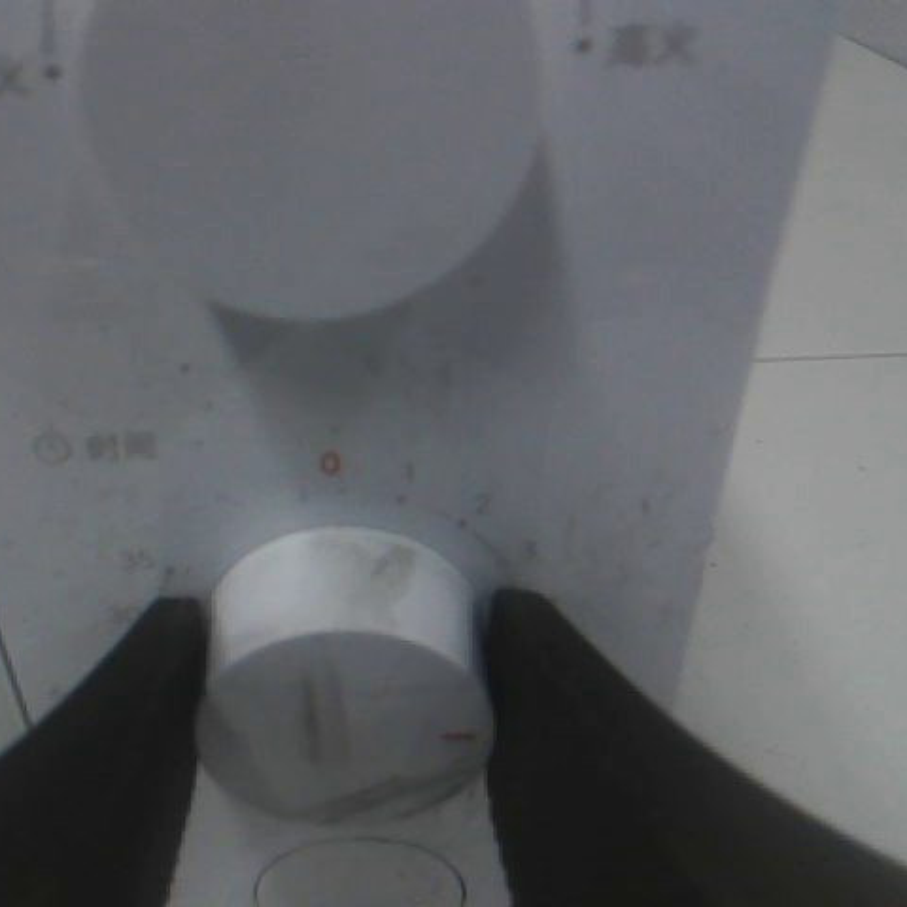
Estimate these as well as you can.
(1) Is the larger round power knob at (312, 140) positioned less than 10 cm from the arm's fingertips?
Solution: yes
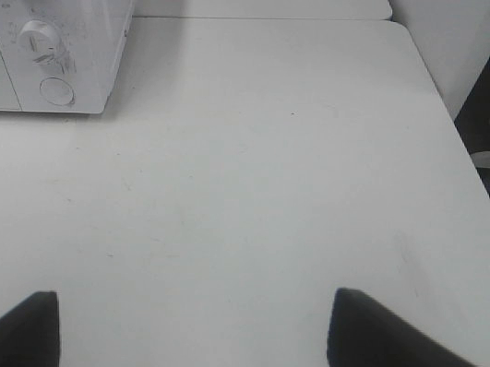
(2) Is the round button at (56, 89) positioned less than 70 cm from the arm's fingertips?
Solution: yes
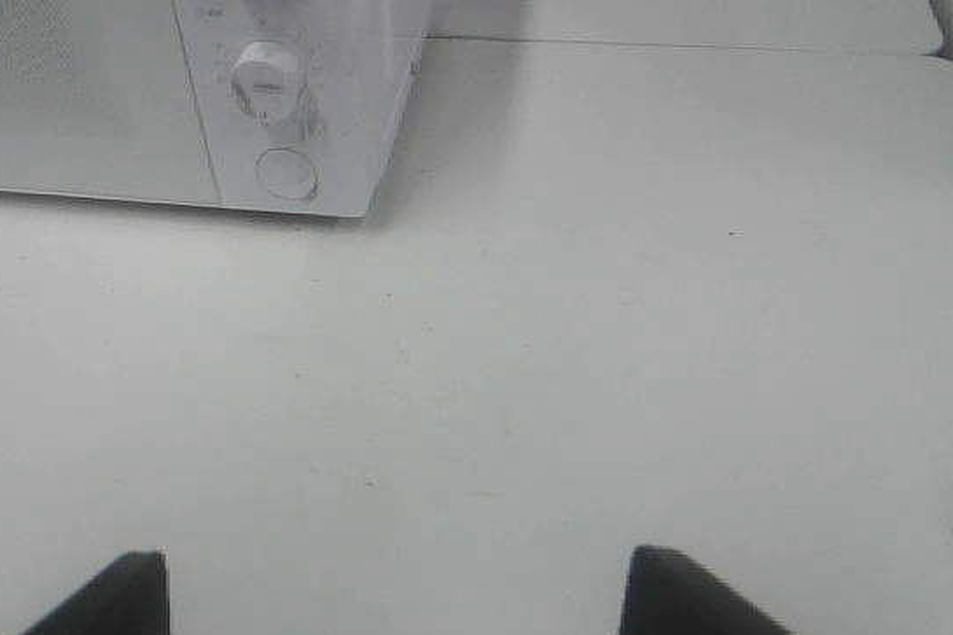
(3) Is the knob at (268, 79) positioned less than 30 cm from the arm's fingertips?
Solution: no
